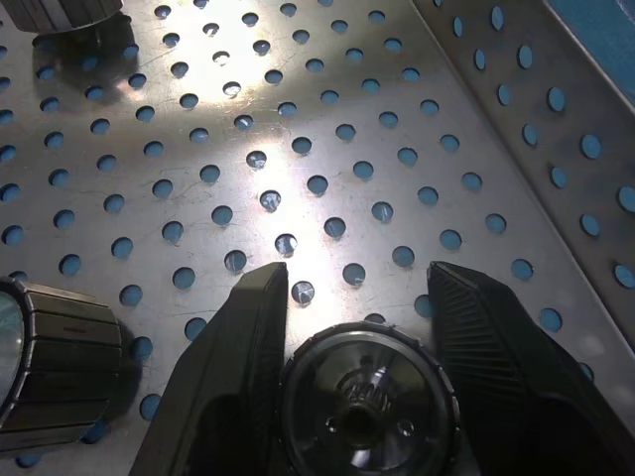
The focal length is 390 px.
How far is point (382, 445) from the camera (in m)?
0.080
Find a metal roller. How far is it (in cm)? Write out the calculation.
Location: (61, 337)
Opposite edges: (60, 290), (60, 443)
Size in pixels = 443 - 290 = 153 px
Real size ≈ 3.6 cm
Depth = focal length × real size / size in pixels = 390 × 3.6 / 153 = 9.2 cm
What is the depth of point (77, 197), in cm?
12.6
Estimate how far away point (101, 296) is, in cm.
11.3
